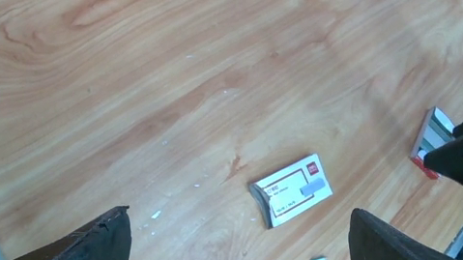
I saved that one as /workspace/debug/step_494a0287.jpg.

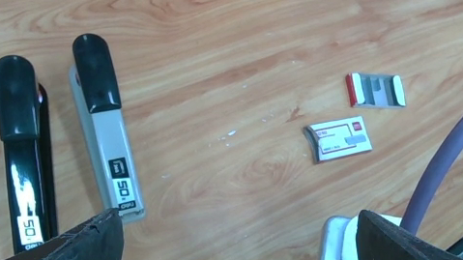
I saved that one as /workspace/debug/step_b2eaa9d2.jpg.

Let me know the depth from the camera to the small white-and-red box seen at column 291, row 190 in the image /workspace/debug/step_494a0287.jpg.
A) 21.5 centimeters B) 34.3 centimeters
B

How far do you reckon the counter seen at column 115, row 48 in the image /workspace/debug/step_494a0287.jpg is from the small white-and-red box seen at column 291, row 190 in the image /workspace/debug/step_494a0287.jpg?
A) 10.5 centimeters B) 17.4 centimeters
B

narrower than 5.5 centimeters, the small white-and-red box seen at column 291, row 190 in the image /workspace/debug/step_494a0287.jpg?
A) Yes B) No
A

